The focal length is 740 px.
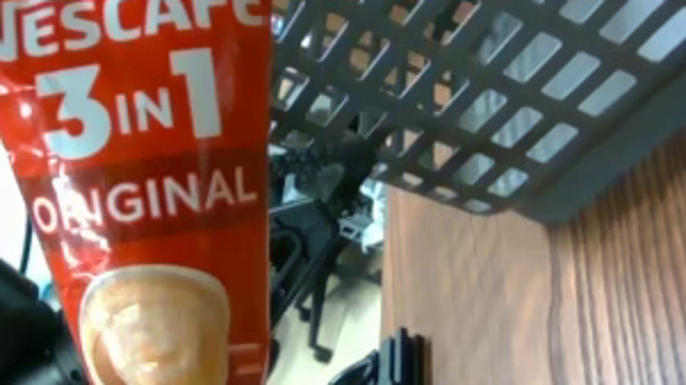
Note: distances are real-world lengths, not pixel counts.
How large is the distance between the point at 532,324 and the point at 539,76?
0.146m

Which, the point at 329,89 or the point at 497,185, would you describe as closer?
the point at 329,89

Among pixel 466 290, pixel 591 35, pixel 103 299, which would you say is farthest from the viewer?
pixel 466 290

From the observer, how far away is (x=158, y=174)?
0.068 m

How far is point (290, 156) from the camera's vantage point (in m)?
0.359

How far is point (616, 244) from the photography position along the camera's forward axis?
0.415m

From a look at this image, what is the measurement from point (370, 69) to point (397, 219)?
1.070 feet

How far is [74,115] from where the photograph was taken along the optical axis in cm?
6.7

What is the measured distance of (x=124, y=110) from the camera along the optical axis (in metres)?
0.067

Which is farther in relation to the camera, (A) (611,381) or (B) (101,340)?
(A) (611,381)

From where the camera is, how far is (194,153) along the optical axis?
2.73 inches

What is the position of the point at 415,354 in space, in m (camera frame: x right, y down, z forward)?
(0.050, 0.114, 0.528)

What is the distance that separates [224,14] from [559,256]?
0.409m

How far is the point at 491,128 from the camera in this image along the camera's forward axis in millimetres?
400

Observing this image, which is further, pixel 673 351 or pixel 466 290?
pixel 466 290

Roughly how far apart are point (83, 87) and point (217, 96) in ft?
0.041

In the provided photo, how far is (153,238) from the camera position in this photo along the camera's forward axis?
69mm

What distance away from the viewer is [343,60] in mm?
365

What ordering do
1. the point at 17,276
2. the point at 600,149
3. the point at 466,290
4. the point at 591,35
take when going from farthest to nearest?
1. the point at 466,290
2. the point at 600,149
3. the point at 591,35
4. the point at 17,276

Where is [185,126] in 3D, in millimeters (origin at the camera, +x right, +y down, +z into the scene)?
(-15, -6, 69)

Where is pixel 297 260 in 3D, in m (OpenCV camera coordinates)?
(-0.017, 0.025, 0.269)

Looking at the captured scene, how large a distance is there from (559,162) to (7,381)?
30.6 centimetres
